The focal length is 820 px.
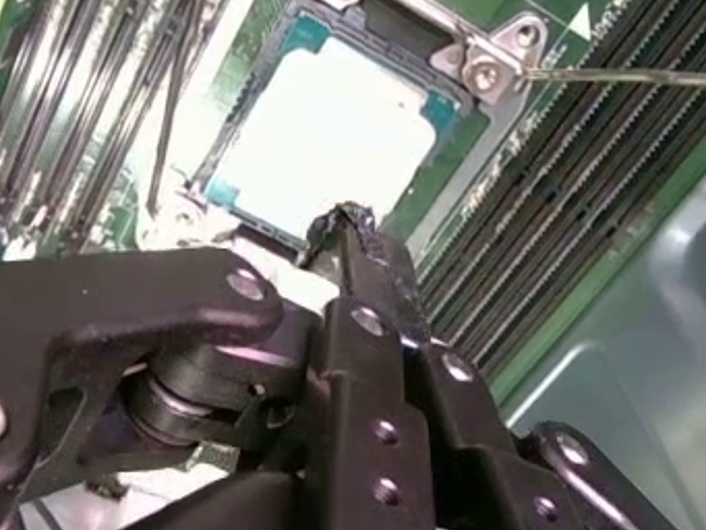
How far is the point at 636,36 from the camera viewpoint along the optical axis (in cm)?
20.6

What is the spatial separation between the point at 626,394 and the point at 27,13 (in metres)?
0.172

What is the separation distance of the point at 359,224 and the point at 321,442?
0.080 metres

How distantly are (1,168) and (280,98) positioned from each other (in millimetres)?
75

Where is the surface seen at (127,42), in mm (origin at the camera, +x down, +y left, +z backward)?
(-53, 54, -198)

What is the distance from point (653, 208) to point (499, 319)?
5.1 cm

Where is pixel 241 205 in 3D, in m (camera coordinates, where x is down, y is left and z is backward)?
(-0.015, 0.029, -0.215)

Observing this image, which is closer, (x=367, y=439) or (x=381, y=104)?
(x=367, y=439)

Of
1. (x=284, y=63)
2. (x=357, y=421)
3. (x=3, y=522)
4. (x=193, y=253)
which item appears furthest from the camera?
(x=284, y=63)

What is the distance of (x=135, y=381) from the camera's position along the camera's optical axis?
110 millimetres

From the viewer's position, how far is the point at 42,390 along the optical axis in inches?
3.08

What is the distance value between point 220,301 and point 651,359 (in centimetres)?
14.1

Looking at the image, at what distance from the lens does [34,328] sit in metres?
0.086

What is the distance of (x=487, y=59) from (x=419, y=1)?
21 mm

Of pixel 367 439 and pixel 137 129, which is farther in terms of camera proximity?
pixel 137 129

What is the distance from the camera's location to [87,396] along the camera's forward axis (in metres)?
0.099

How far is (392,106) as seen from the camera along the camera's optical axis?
0.669 ft

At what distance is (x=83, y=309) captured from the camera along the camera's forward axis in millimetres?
93

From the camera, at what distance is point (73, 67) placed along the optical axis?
0.652ft

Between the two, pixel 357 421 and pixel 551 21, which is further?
pixel 551 21

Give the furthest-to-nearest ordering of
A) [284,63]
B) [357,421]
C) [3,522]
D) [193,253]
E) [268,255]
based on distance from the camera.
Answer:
[268,255] → [284,63] → [193,253] → [357,421] → [3,522]

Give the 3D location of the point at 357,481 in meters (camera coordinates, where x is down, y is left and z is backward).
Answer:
(0.022, 0.000, -0.084)

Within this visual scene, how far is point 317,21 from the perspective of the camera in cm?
19.6
